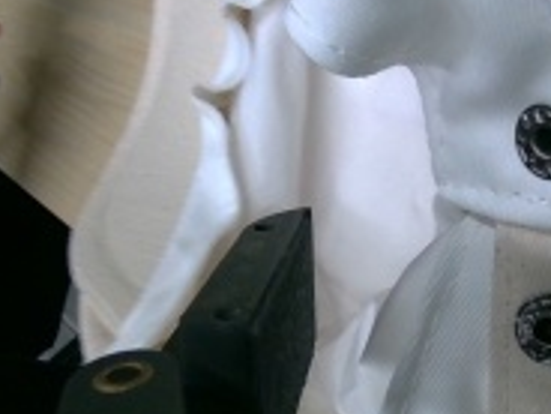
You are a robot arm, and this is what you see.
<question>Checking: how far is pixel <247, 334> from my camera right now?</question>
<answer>Seen from the camera, pixel <247, 334> lies at a depth of 75 mm.</answer>
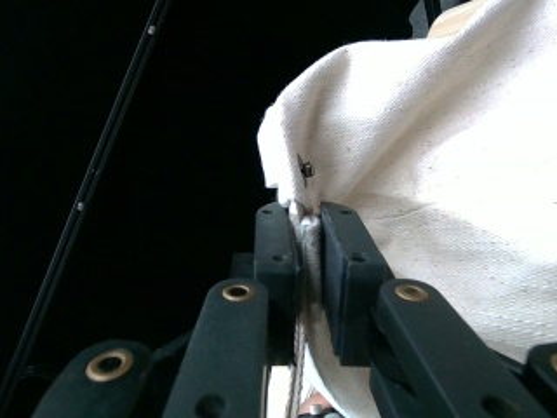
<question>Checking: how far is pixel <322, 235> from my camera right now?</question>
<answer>Seen from the camera, pixel <322, 235> lies at a depth of 106 mm.</answer>
